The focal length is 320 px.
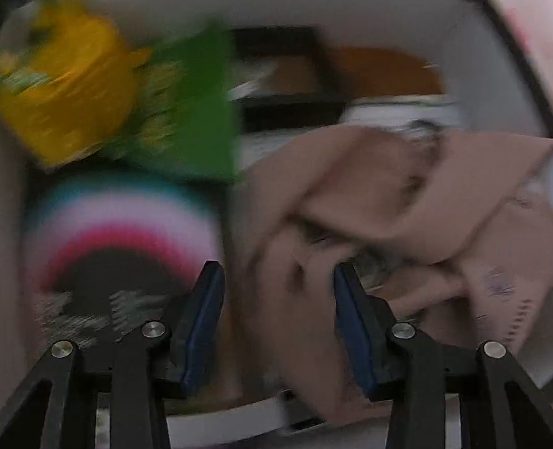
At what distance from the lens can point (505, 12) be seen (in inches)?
10.08

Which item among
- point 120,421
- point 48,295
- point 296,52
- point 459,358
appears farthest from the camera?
point 296,52

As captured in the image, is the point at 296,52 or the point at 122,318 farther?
the point at 296,52

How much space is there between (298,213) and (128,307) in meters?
0.09

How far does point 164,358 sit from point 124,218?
3.41 inches

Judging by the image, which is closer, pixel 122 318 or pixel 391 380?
pixel 391 380

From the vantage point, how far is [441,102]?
20.4cm

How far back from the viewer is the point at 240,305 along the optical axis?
13.8 cm

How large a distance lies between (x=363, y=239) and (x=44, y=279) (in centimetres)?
15.4

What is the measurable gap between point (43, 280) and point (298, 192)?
0.13 metres

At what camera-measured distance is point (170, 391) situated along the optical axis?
2.77 inches

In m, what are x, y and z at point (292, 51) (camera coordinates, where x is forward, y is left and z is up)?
(0.192, -0.011, 0.117)

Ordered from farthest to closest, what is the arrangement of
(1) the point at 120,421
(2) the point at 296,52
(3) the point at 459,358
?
(2) the point at 296,52, (3) the point at 459,358, (1) the point at 120,421

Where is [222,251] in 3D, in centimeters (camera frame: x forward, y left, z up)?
(14.4, 2.5, -1.3)

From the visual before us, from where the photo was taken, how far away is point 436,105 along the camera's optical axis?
8.01 inches

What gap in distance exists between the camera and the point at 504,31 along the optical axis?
0.13 m

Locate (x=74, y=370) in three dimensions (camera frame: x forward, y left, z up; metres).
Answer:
(0.064, 0.052, -0.040)

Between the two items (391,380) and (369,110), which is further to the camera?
(369,110)

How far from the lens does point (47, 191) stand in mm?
135

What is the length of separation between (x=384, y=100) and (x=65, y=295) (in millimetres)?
227

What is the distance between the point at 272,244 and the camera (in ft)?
0.44

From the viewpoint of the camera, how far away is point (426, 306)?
12.5cm

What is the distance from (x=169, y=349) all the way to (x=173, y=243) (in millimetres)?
72
